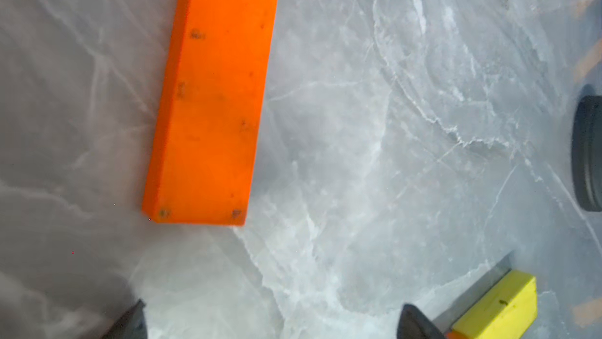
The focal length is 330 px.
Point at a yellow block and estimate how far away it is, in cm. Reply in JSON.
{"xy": [496, 321], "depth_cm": 19.7}
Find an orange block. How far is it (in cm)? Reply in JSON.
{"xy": [202, 161], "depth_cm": 9.6}
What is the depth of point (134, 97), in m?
0.095
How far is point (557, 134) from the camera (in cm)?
29.2
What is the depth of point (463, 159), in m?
0.200
